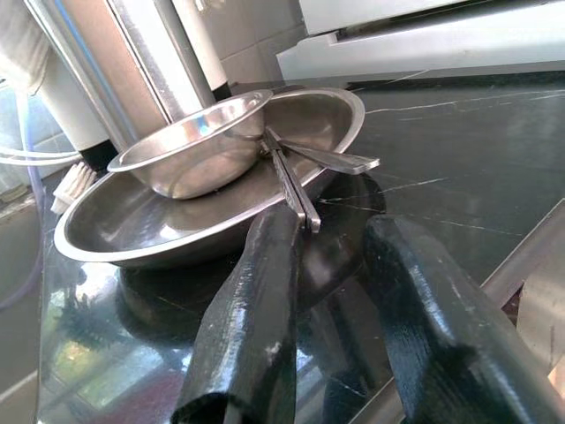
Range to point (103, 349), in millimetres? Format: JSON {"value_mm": 155}
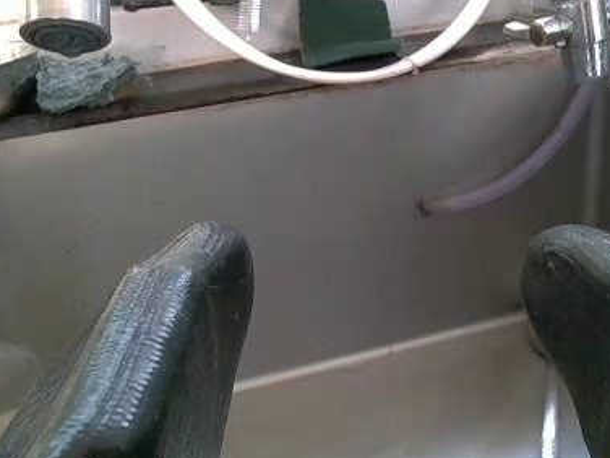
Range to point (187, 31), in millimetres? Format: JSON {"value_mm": 430}
